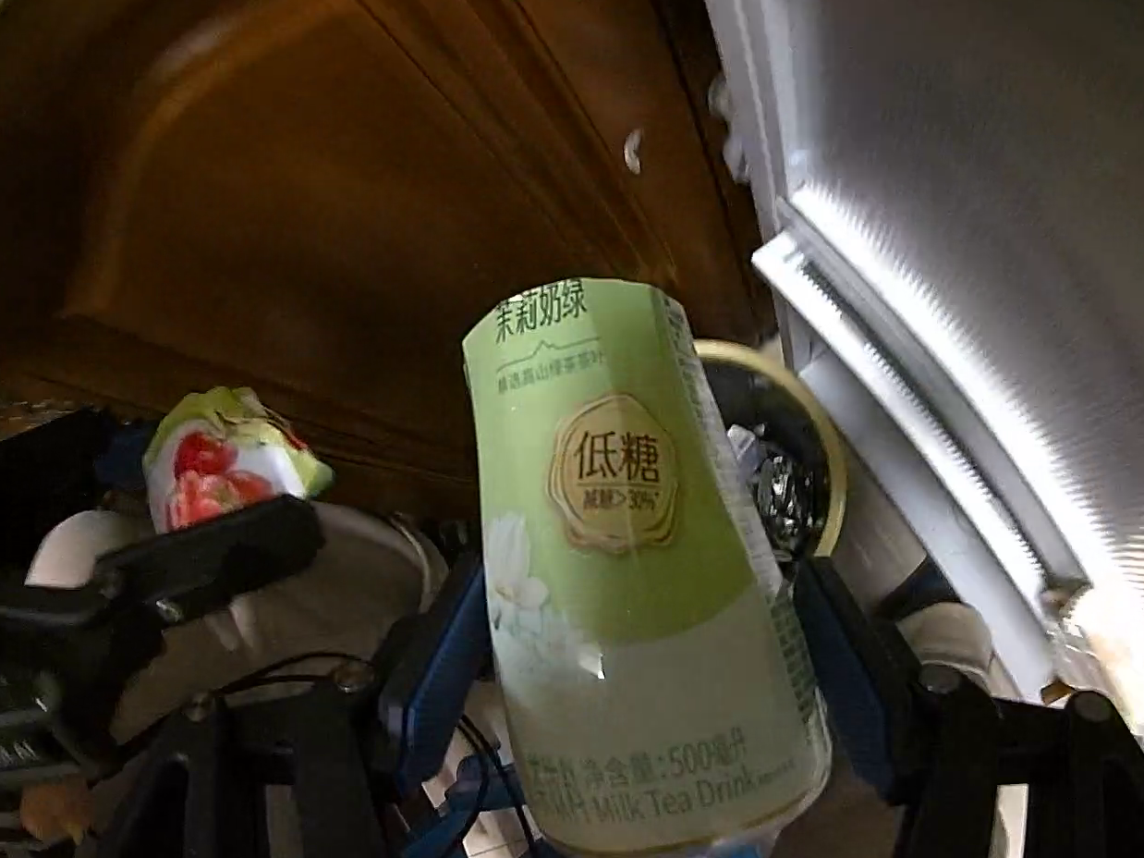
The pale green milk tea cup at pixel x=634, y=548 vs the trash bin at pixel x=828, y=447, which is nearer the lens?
The pale green milk tea cup.

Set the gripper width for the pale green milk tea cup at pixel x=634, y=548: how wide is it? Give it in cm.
5.4 cm.

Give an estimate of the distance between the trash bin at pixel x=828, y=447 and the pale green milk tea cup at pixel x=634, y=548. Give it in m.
0.362 m.

